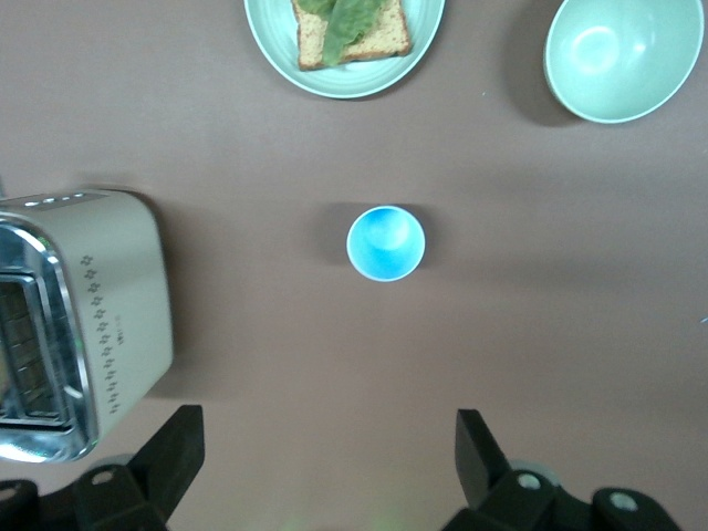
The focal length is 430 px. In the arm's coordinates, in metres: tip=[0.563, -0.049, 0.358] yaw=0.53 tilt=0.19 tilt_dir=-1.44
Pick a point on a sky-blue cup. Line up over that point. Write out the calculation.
Sky-blue cup: at (387, 237)
Spot straight below the gripper: (370, 244)
Offset right in the picture ≈ 0.020 m
Offset up in the picture ≈ 0.008 m
Picture right, in the arm's axes = (cos(yaw), sin(yaw)) = (cos(0.53), sin(0.53)) = (0.863, 0.506)
Picture up, in the arm's axes = (-sin(yaw), cos(yaw)) = (-0.506, 0.863)
Move = offset right × picture right + offset up × picture up = 0.020 × (0.863, 0.506) + 0.008 × (-0.506, 0.863) = (0.013, 0.017) m
New position = tip + move = (0.563, -0.049) + (0.013, 0.017) = (0.576, -0.032) m
Distance to move = √(0.013² + 0.017²) = 0.021 m
Lined up before the move (within 0.02 m)? 0.021 ≥ 0.02, so no
